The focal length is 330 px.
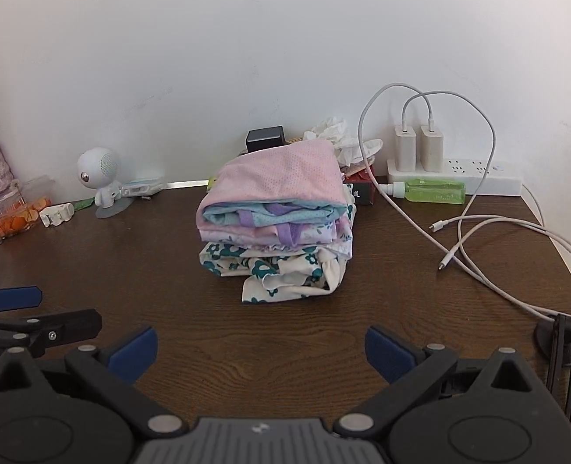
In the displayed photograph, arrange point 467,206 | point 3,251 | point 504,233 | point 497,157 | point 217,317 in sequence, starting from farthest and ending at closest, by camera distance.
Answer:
point 3,251
point 497,157
point 467,206
point 504,233
point 217,317

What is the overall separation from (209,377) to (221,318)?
0.068 m

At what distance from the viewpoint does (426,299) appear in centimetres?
28.6

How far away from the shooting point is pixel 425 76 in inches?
16.03

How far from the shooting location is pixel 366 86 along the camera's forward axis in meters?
0.441

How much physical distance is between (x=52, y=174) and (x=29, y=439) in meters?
0.852

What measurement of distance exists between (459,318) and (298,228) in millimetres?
170

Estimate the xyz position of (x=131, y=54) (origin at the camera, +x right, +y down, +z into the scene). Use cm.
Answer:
(-26.6, -32.0, 47.4)

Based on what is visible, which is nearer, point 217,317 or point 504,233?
point 217,317

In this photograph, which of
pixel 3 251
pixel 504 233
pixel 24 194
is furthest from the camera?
pixel 24 194

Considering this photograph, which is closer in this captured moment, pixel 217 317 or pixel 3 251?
pixel 217 317

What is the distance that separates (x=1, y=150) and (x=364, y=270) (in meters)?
0.994

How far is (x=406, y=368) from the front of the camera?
0.094 metres

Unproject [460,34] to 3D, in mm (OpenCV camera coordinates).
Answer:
(253, -283, 355)

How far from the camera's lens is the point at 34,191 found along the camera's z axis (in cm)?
62.9

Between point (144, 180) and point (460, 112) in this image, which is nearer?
point (460, 112)

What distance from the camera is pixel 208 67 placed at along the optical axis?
1.546 feet

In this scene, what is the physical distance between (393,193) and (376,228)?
7.7 centimetres

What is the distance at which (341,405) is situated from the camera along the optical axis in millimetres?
214

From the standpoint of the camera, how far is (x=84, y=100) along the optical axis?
540 mm

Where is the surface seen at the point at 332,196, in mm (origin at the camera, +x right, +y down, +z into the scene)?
(41, -31, 283)

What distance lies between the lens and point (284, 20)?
1.338ft

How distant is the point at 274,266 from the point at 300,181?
84 mm
